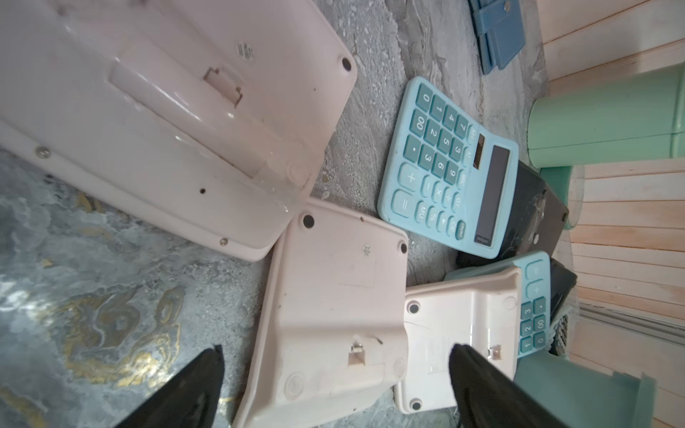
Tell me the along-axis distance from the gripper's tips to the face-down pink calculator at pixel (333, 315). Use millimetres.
49 millimetres

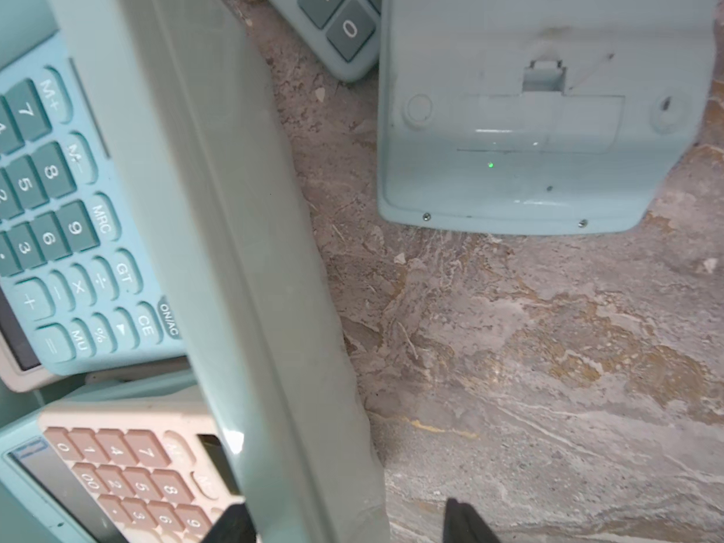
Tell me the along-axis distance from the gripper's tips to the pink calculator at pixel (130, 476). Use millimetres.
58 millimetres

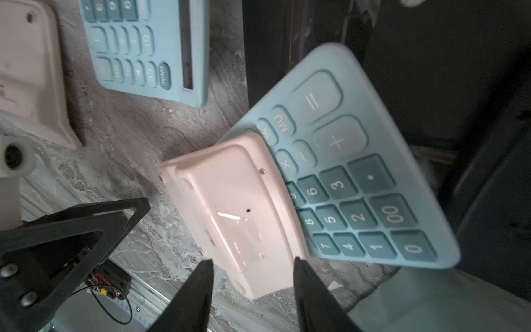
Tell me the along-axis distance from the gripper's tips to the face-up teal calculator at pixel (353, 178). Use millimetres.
20 millimetres

